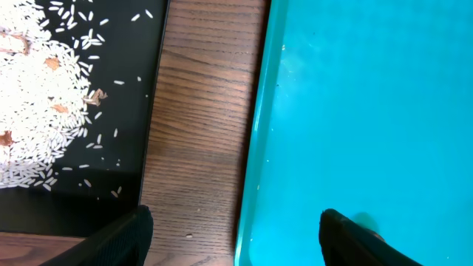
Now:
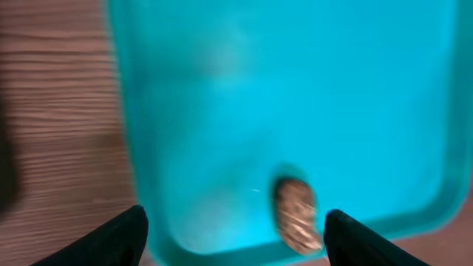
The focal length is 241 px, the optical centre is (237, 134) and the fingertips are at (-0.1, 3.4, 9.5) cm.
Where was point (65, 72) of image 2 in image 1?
[206, 92]
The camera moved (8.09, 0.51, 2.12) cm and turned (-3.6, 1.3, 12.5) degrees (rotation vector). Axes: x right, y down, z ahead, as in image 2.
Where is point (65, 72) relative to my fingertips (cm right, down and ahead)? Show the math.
In image 1: (206, 92)
Lens distortion: small
With the camera's turn undone = (206, 92) rotated by (3.6, -1.3, -12.5) degrees = (190, 85)
Parallax in x = 190 − 65 = 125 px
Pixels from centre = 190 − 237 = -47 px
Depth = (focal length × move right − pixels from centre × move ahead) / parallax = (241 × 8.09 − (-47) × 2.12) / 125 = (1949.69 − (-99.64)) / 125 = 2049.33 / 125 = 16.4 cm
Right of the camera ≈ -11.9 cm
Down from the camera ≈ -4.2 cm
From the fingertips = (right, down, depth) − fingertips = (-11.9, -4.2, 16.4) − (-0.1, 3.4, 9.5) = (-11.8, -7.6, 6.9) cm
Would the fingertips close on that exact spot? no
